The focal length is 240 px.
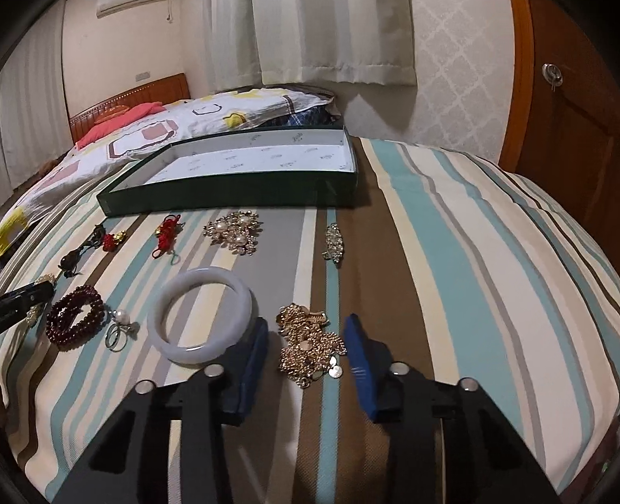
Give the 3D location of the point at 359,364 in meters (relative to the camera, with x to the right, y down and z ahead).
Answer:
(0.019, 0.042, 0.082)

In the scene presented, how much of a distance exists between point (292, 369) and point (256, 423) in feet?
0.11

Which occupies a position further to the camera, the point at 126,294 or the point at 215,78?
the point at 215,78

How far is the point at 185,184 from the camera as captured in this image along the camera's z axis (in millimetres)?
210

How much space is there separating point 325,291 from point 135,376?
12.8 centimetres

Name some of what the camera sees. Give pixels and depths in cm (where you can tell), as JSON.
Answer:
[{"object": "wooden cabinet", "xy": [568, 144]}, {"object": "white bangle", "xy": [202, 314]}, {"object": "shallow dark green box", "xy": [232, 191], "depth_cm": 21.5}, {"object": "crystal clip", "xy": [332, 240], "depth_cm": 18.1}, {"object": "pearl ring", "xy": [118, 333]}, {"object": "pearl brooch", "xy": [235, 231], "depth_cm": 18.5}]

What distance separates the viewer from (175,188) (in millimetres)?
214

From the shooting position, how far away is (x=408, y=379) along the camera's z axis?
6.2 cm

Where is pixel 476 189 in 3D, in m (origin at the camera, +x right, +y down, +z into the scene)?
(0.227, -0.088, 0.264)

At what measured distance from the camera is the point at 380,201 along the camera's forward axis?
0.23 metres

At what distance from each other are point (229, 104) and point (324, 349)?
0.99m

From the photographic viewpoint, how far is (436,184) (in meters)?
0.26

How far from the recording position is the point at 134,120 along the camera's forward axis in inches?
56.73

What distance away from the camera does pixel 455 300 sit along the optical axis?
0.440 ft

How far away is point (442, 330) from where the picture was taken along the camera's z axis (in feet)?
0.39

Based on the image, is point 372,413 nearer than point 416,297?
Yes

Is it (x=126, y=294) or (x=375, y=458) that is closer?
(x=375, y=458)

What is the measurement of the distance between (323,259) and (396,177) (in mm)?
169
